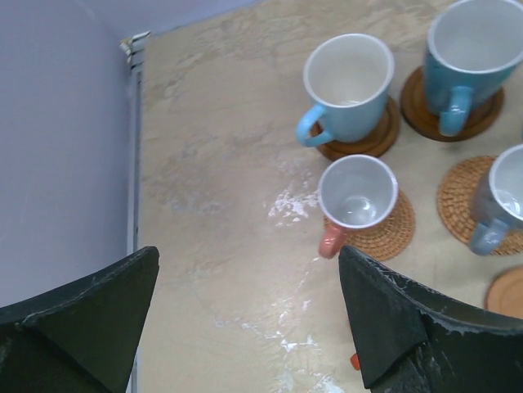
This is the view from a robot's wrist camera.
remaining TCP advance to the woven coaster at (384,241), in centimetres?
Approximately 12.0 centimetres.
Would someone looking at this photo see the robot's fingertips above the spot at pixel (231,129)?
No.
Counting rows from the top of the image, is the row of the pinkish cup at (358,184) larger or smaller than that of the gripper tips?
Smaller.
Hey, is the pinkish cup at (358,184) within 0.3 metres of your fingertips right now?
Yes.
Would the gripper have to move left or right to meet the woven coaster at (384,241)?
Right.
